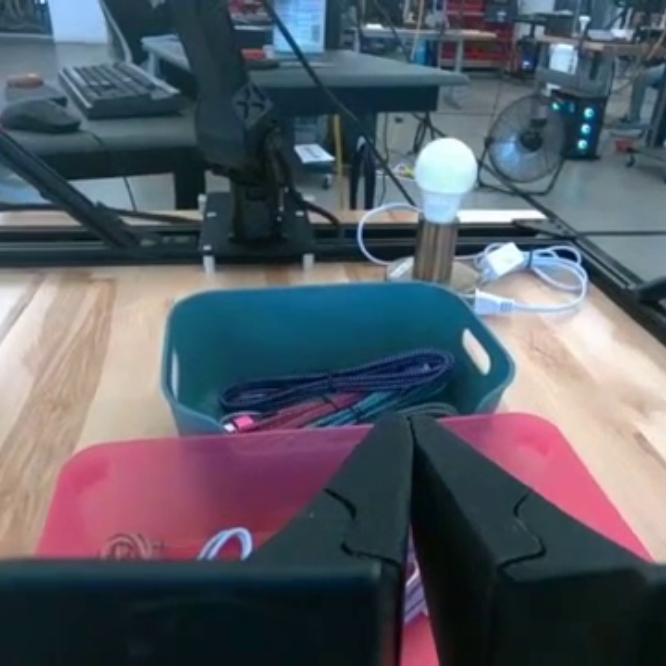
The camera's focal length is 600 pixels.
The pink bin at pixel (152, 493) — depth?
[1] 0.615 m
[2] 0.304 m
2
Actual length of the white light bulb at pixel (448, 167), please.
[1] 0.127 m
[2] 0.074 m
[3] 0.044 m
2
Is the white light bulb at pixel (448, 167) small enough across to fit a 0.04 m opening?
[1] Yes
[2] No
2
In this image, which is closer: the teal bin at pixel (246, 333) or the white light bulb at pixel (448, 167)?
[1] the white light bulb
[2] the teal bin
2
